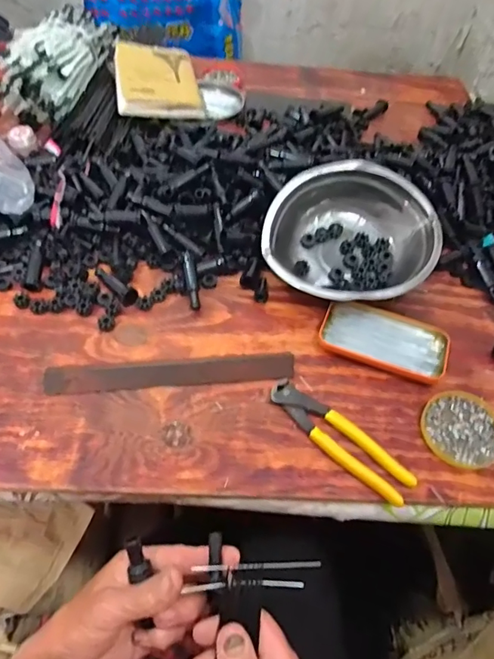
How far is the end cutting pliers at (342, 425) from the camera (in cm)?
48.3
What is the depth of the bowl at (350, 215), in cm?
62.3
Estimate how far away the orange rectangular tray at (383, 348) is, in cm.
56.2
